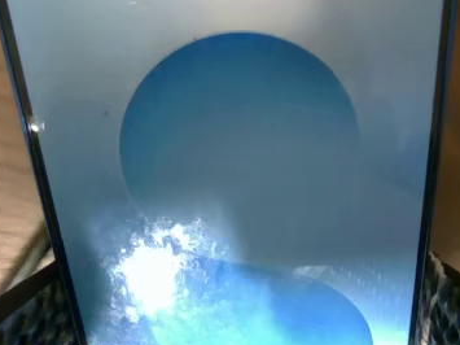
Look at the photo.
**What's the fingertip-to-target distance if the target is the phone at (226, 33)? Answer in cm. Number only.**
5.8

